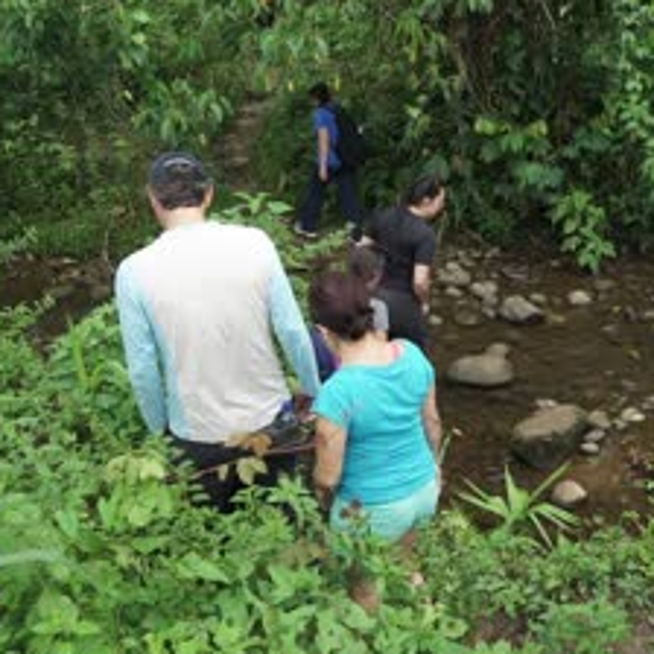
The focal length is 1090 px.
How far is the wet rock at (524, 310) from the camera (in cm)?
763.7
